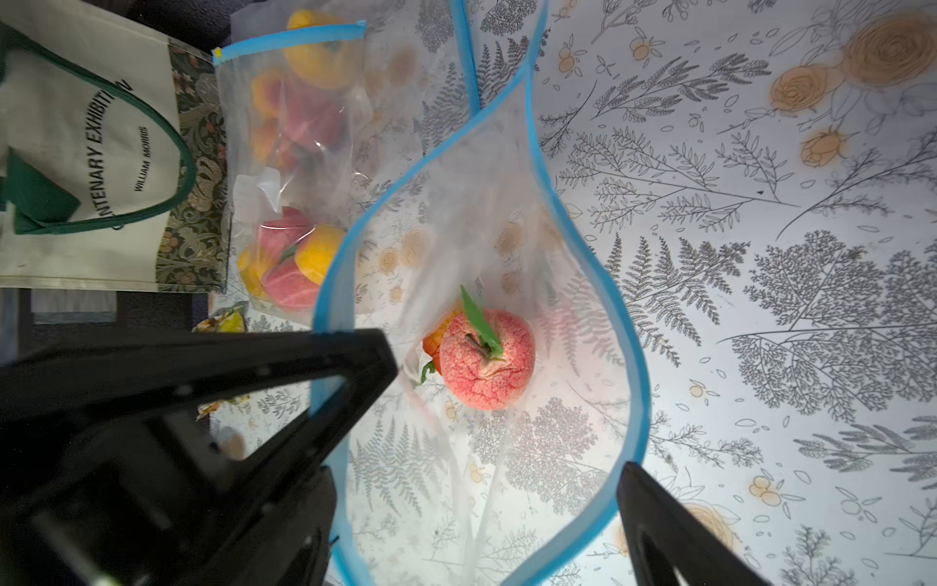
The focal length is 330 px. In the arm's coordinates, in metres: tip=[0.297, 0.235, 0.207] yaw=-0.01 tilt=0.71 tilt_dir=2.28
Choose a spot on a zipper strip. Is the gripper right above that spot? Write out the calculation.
Zipper strip: pixel (628, 324)
Spot straight below the gripper: (593, 375)
Offset right in the picture: about 0.027 m
Offset up in the picture: about 0.038 m
Picture right, in the arm's axes = (cos(yaw), sin(yaw)) = (cos(-0.01), sin(-0.01)) = (1.000, -0.010)
Picture up, in the arm's axes = (-sin(yaw), cos(yaw)) = (0.010, 1.000)
Move = offset right * picture right + offset up * picture up = 0.027 * (1.000, -0.010) + 0.038 * (0.010, 1.000) = (0.027, 0.038) m
Goal = tip + move = (0.297, 0.235) + (0.027, 0.038) = (0.324, 0.273) m
Distance to move = sqrt(0.027^2 + 0.038^2) = 0.047 m
Lined up (within 0.02 m)? 0.047 >= 0.02, so no
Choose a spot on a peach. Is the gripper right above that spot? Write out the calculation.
Peach: pixel (487, 366)
Spot straight below the gripper: (593, 375)
Offset right in the picture: about -0.063 m
Offset up in the picture: about 0.009 m
Picture right, in the arm's axes = (cos(yaw), sin(yaw)) = (cos(-0.01), sin(-0.01)) = (1.000, -0.010)
Picture up, in the arm's axes = (-sin(yaw), cos(yaw)) = (0.010, 1.000)
Move = offset right * picture right + offset up * picture up = -0.063 * (1.000, -0.010) + 0.009 * (0.010, 1.000) = (-0.063, 0.010) m
Goal = tip + move = (0.297, 0.235) + (-0.063, 0.010) = (0.234, 0.245) m
Distance to move = sqrt((-0.063)^2 + 0.010^2) = 0.064 m
Lined up (within 0.02 m)? 0.064 >= 0.02, so no
